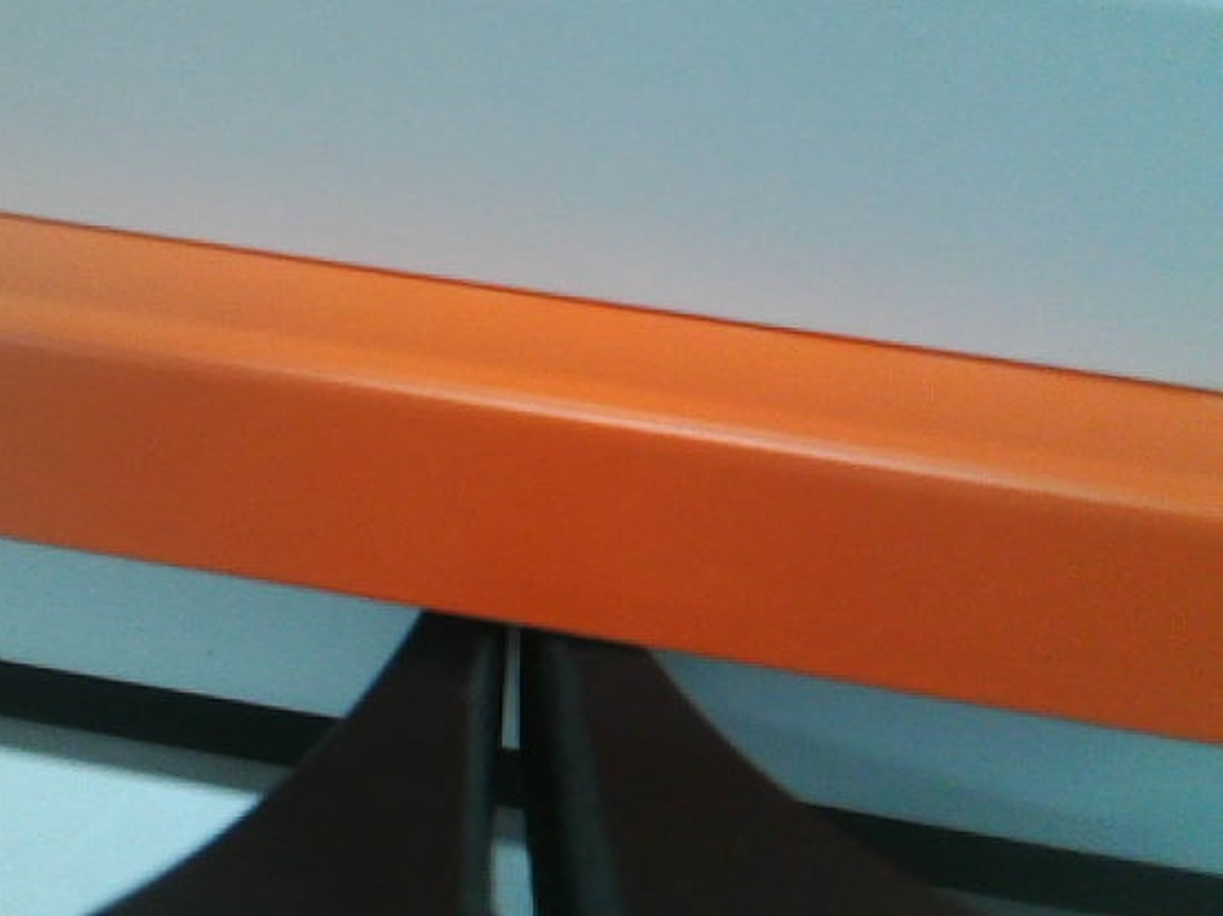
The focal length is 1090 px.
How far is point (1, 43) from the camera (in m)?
0.102
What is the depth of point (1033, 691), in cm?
9.3
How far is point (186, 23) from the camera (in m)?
0.098
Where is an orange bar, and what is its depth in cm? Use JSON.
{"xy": [474, 439], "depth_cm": 9.2}
